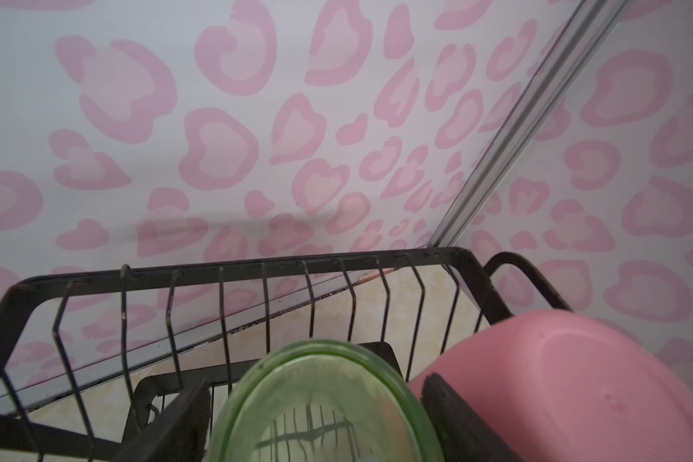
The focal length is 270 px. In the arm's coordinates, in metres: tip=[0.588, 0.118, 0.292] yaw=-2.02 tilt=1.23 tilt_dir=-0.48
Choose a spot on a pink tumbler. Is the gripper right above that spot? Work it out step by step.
Pink tumbler: at (554, 384)
Spot straight below the gripper: (314, 391)
Error right in the picture ≈ 0.069 m
Error up in the picture ≈ -0.003 m
Picture right, in the arm's axes = (cos(yaw), sin(yaw)) = (cos(-2.02), sin(-2.02)) = (-0.434, -0.901)
Picture up, in the arm's axes = (-sin(yaw), cos(yaw)) = (0.901, -0.434)
Move = error right × picture right + error up × picture up = 0.069 × (-0.434, -0.901) + (-0.003) × (0.901, -0.434) = (-0.033, -0.061) m
Goal = tip + move = (0.588, 0.118) + (-0.033, -0.061) = (0.555, 0.057) m
Distance to move = √((-0.033)² + (-0.061)²) = 0.069 m
Lined up (within 0.02 m)? 0.069 ≥ 0.02, so no
